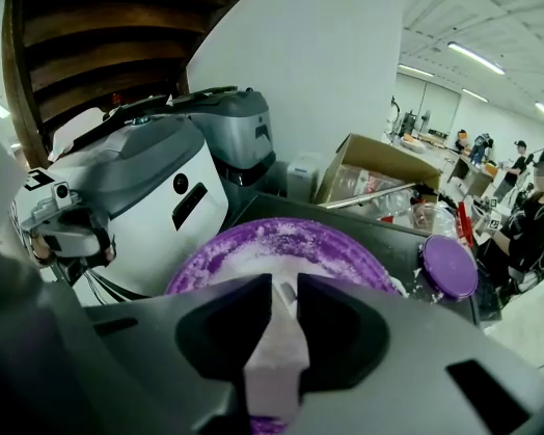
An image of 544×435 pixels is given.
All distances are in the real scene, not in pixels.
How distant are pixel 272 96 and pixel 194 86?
0.788m

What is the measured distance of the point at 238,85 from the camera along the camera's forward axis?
955 millimetres

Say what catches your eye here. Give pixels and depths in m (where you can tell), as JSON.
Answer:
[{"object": "pale scoop handle", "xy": [275, 353]}, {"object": "tub", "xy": [264, 249], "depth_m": 0.170}]

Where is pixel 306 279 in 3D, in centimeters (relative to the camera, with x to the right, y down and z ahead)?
(2.3, 4.2, 10.2)

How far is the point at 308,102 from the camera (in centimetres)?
90.6

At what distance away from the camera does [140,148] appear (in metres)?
0.253

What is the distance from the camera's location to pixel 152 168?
285mm

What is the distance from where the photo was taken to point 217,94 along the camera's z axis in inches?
26.54

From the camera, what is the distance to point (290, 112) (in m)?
0.999

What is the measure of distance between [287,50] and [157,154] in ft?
3.532

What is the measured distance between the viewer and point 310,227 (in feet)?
0.471

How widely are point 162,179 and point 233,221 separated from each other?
191 millimetres

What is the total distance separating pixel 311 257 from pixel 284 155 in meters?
1.245

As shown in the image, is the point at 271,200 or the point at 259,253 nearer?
the point at 259,253

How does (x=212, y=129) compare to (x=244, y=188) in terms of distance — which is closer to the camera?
(x=212, y=129)

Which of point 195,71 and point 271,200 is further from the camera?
point 195,71

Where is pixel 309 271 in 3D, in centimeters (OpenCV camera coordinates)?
(4.2, 6.2, 17.4)

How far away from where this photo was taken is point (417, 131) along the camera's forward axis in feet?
11.541
